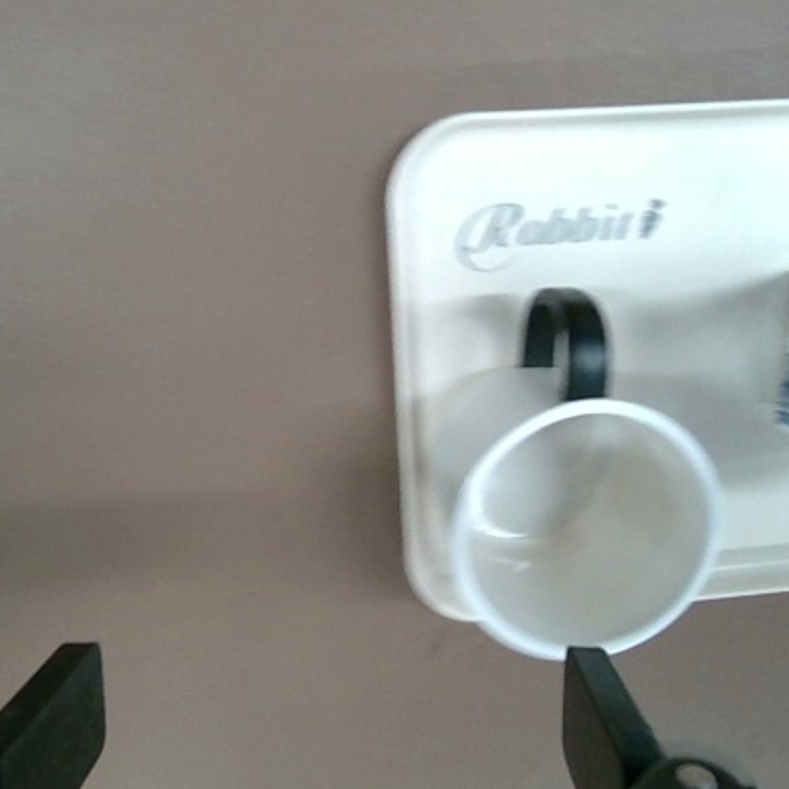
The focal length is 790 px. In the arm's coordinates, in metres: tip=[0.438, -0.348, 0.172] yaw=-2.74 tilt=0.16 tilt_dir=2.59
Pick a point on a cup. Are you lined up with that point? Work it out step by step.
Cup: at (580, 497)
Where the gripper would land: (319, 446)
Gap right in the picture ≈ 0.117 m
Gap up in the picture ≈ -0.027 m
Picture right, in the arm's axes = (cos(yaw), sin(yaw)) = (cos(-2.74), sin(-2.74)) = (-0.920, -0.391)
Picture up, in the arm's axes = (-sin(yaw), cos(yaw)) = (0.391, -0.920)
Move = gap right × picture right + gap up × picture up = 0.117 × (-0.920, -0.391) + (-0.027) × (0.391, -0.920) = (-0.118, -0.021) m
Goal = tip + move = (0.438, -0.348) + (-0.118, -0.021) = (0.320, -0.369) m
Length of the move = √((-0.118)² + (-0.021)²) = 0.120 m
Lined up (within 0.02 m)? 0.120 ≥ 0.02, so no
